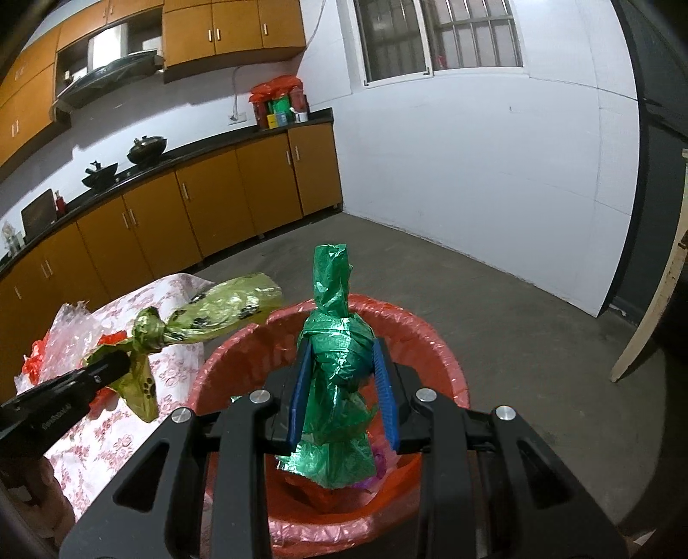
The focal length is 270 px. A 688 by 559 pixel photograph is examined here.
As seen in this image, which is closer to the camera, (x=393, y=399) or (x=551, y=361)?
(x=393, y=399)

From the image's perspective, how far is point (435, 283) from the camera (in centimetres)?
119.3

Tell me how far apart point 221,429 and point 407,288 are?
1.182 m

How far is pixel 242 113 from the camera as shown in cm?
179.1

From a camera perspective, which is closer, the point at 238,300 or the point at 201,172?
the point at 238,300

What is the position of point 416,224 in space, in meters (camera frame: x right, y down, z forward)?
(0.445, -0.339, 1.567)

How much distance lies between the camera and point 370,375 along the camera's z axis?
11.6 cm

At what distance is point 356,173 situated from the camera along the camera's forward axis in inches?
70.92

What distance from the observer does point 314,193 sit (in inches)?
75.45

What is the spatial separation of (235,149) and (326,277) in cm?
170.9

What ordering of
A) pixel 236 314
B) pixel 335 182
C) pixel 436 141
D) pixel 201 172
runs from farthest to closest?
1. pixel 335 182
2. pixel 201 172
3. pixel 436 141
4. pixel 236 314

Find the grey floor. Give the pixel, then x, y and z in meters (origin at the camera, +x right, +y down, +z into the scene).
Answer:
(515, 310), at (0.723, 0.131, 0.947)

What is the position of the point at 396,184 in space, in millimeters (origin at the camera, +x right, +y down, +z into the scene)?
(322, -590, 1544)

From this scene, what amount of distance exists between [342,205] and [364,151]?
1.893 ft

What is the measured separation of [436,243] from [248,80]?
6.622ft

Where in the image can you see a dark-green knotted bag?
(340, 370)

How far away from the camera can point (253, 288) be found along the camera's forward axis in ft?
0.577

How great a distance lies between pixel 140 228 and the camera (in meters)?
1.262

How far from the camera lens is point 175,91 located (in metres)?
1.364
